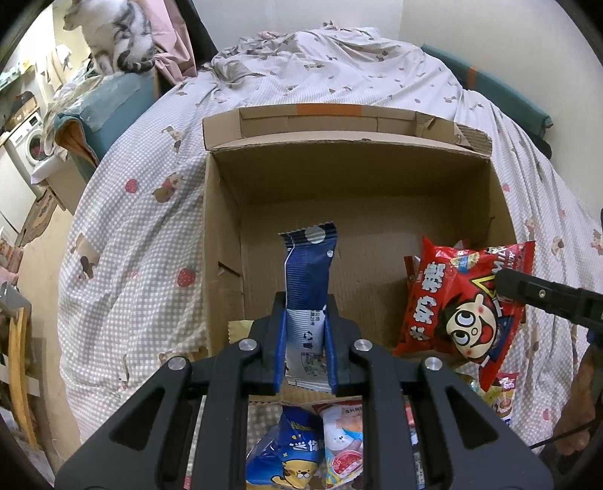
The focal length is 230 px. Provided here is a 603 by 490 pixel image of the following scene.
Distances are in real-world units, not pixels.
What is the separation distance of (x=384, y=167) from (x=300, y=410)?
22.5 cm

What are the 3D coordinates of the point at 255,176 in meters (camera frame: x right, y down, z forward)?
(-0.042, -0.058, 0.198)

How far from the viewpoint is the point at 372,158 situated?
0.188 metres

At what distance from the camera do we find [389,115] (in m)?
0.313

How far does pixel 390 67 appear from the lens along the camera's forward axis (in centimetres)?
78.3

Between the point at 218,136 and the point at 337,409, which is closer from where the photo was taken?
the point at 337,409

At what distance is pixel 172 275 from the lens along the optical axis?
0.241 metres

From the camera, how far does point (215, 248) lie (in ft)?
0.520

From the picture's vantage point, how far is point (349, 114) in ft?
1.024

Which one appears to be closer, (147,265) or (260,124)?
(147,265)

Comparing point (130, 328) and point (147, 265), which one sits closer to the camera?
point (130, 328)

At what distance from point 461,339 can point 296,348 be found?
11.1 centimetres

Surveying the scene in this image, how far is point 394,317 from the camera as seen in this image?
22.5 centimetres

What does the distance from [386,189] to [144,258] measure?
310 millimetres

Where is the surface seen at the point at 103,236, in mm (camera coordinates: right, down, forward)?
(-284, -7, 241)

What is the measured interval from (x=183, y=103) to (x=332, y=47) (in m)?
0.803

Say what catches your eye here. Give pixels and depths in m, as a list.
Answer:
- checked bedspread (143, 210): 0.268 m
- slim blue-and-white packet (309, 271): 0.102 m

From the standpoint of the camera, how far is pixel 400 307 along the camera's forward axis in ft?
0.751
